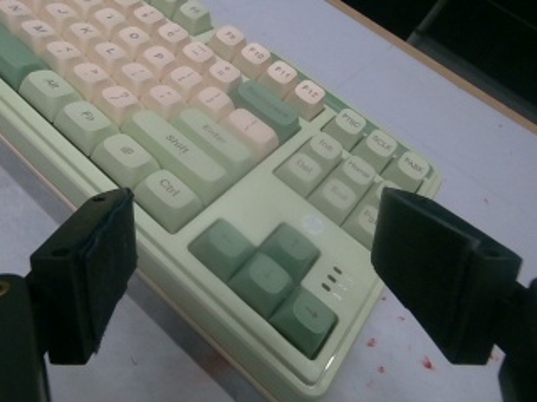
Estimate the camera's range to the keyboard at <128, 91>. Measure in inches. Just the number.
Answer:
6.4
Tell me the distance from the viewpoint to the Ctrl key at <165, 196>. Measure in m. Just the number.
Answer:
0.136
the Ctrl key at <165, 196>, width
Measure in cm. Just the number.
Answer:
2.2
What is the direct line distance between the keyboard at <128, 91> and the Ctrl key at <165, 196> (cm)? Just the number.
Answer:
5.9
